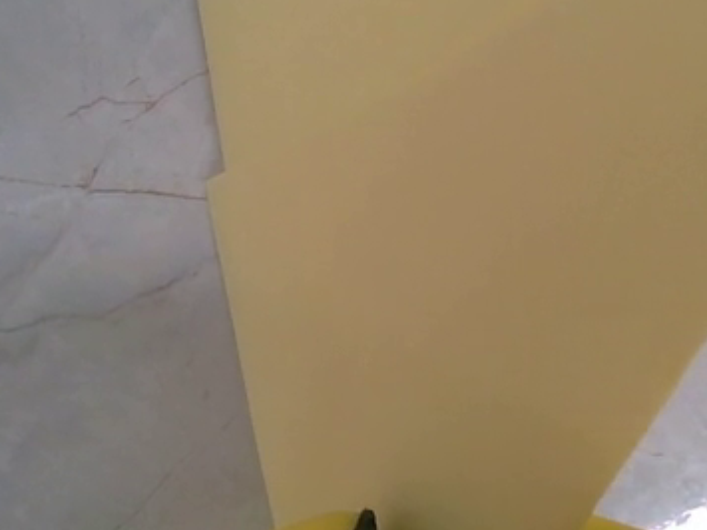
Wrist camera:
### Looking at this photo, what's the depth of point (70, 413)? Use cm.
10.9

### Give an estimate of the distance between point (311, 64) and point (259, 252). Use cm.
2.8

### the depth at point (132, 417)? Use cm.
10.9

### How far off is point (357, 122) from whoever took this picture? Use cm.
11.3

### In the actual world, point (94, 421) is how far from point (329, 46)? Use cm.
6.1

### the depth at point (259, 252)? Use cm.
11.1

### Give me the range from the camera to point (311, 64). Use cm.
11.3

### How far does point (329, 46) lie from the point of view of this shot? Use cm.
11.3

